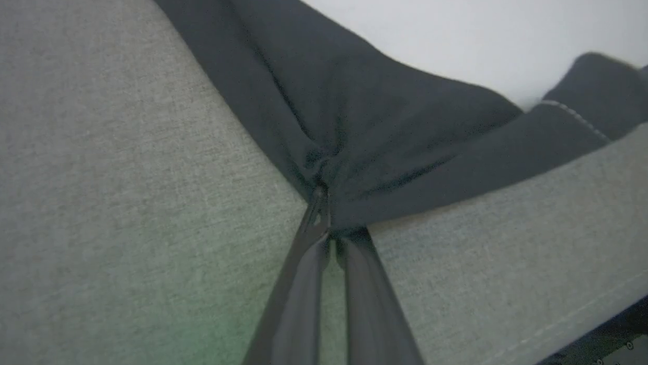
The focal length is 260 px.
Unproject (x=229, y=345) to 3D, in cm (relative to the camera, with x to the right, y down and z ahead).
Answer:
(-3.7, 6.4, 9.9)

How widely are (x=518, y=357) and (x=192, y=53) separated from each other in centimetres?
20.3

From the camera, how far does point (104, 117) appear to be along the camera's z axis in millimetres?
119

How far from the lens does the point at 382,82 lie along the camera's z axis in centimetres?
12.1

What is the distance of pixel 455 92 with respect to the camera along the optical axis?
120mm

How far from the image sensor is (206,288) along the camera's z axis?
0.104m

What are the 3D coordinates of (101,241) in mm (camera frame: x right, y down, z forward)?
(-95, 25, 107)

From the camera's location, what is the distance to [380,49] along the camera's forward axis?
0.416 ft

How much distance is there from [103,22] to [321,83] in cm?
12.6

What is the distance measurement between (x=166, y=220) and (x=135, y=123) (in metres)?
0.051

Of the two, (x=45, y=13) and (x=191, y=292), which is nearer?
(x=191, y=292)

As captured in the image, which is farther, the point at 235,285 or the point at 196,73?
the point at 196,73

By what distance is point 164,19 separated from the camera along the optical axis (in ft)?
0.428

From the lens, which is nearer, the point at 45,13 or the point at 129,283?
the point at 129,283

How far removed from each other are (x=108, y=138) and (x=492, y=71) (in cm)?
18.9

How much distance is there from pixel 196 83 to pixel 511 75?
0.509 feet

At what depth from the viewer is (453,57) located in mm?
126

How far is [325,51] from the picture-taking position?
124 millimetres

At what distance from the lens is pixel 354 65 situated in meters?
0.123

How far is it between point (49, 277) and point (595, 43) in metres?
0.282

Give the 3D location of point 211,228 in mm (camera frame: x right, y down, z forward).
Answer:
(-48, 20, 109)
